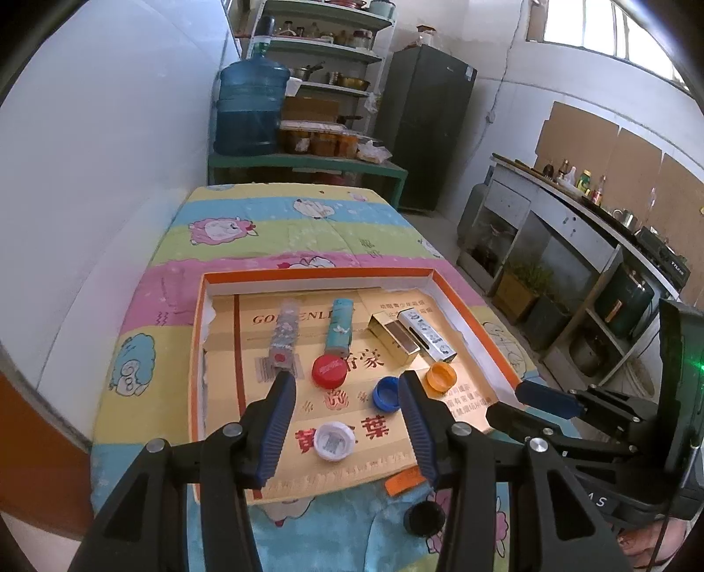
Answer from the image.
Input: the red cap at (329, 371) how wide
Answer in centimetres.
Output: around 2.9 cm
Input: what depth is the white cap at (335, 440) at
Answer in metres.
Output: around 0.186 m
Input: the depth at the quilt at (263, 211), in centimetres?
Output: around 48.1 cm
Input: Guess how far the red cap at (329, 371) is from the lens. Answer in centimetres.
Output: around 22.1 cm
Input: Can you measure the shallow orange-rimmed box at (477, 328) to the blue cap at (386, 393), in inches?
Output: around 5.7 in
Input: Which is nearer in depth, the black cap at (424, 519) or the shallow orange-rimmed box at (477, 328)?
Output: the black cap
